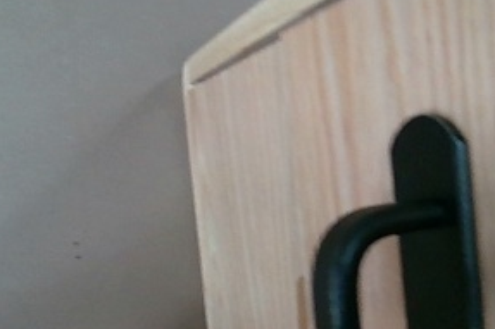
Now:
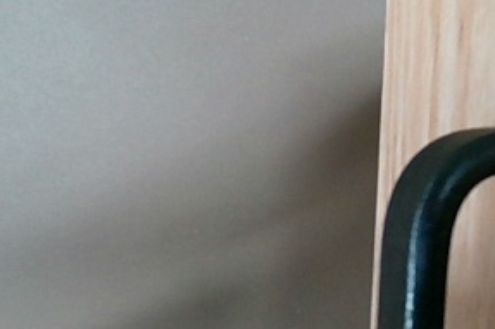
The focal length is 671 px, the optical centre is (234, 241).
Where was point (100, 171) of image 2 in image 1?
out of view
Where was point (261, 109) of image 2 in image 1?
out of view
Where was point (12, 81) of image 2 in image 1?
out of view
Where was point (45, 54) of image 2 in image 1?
out of view
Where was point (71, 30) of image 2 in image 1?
out of view
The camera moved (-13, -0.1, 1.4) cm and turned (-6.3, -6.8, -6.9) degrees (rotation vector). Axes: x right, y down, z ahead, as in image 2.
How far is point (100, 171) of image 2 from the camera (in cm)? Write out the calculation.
Match in image 1: out of view, so can't triangulate
Estimated depth ≈ 33.7 cm
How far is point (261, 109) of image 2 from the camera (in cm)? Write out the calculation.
Match in image 1: out of view, so can't triangulate
Estimated depth ≈ 34.8 cm
